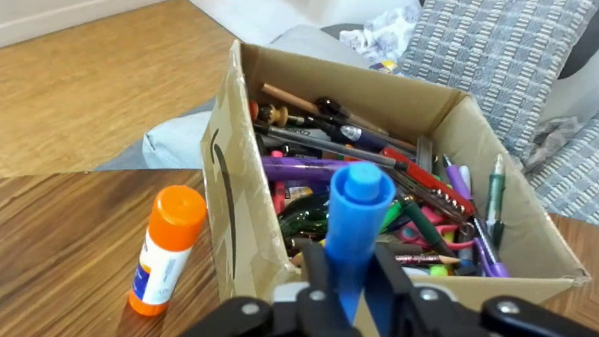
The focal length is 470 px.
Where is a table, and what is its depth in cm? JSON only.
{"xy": [10, 281], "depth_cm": 29.2}
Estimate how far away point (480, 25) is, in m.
1.407
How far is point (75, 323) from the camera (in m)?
0.290
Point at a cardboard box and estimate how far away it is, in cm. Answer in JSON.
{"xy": [249, 256], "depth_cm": 28.0}
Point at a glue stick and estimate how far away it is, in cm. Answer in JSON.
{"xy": [163, 261], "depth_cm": 25.8}
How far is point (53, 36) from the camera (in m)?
2.007
